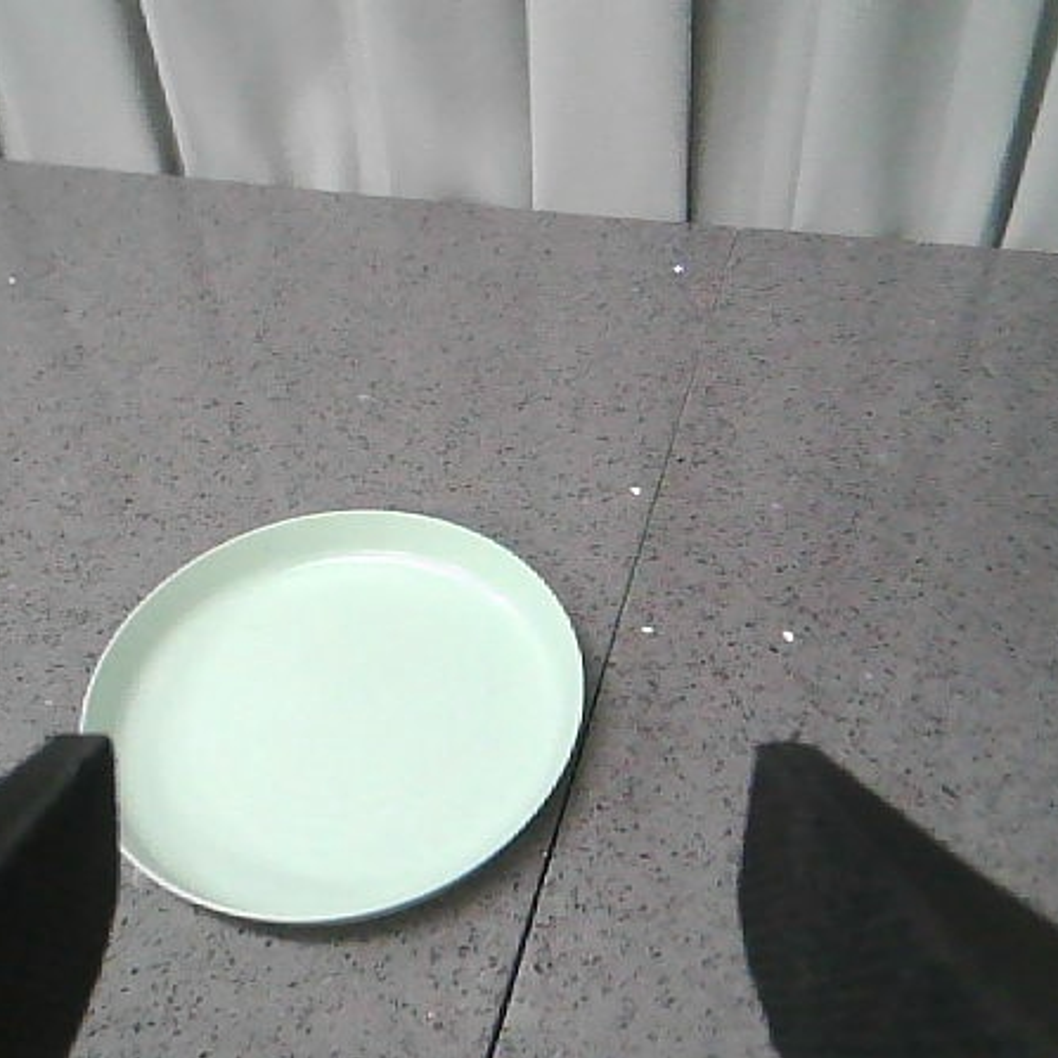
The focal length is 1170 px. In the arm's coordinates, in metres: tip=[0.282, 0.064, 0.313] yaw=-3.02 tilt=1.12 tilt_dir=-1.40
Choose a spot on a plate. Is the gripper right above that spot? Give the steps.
Plate: at (339, 704)
Going straight down, the gripper lands: below the image
Error right in the image ≈ -0.059 m
Error up in the image ≈ 0.200 m
Image right, in the arm's axes = (cos(yaw), sin(yaw)) = (cos(-3.02), sin(-3.02)) = (-0.993, -0.121)
Image up, in the arm's axes = (-sin(yaw), cos(yaw)) = (0.121, -0.993)
Move = error right × image right + error up × image up = -0.059 × (-0.993, -0.121) + 0.200 × (0.121, -0.993) = (0.083, -0.191) m
New position = tip + move = (0.282, 0.064) + (0.083, -0.191) = (0.365, -0.127) m
Distance to move = √(0.083² + (-0.191)²) = 0.208 m
Lined up (within 0.02 m)? 0.208 ≥ 0.02, so no
